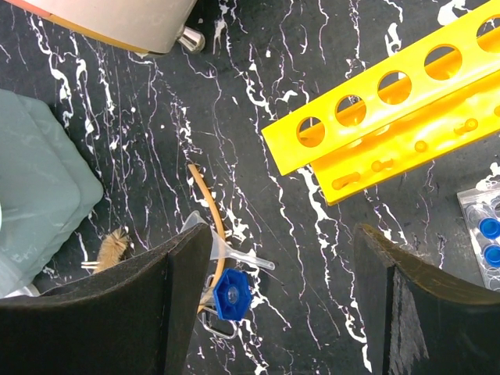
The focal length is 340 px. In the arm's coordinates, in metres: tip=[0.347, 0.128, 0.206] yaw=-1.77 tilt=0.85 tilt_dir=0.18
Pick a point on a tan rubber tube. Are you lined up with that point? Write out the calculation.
Tan rubber tube: at (192, 166)
Going straight down, the gripper lands at: (360, 191)
Error right in the picture ≈ -0.193 m
Error up in the picture ≈ 0.022 m
Picture right, in the arm's axes = (cos(yaw), sin(yaw)) = (cos(-1.77), sin(-1.77)) = (-0.198, -0.980)
Picture up, in the arm's axes = (-sin(yaw), cos(yaw)) = (0.980, -0.198)
Move = error right × picture right + error up × picture up = -0.193 × (-0.198, -0.980) + 0.022 × (0.980, -0.198) = (0.060, 0.185) m
Goal = tip + move = (0.347, 0.128) + (0.060, 0.185) = (0.407, 0.313) m
Length of the move = √(0.060² + 0.185²) = 0.194 m
Lined up (within 0.02 m)? 0.194 ≥ 0.02, so no
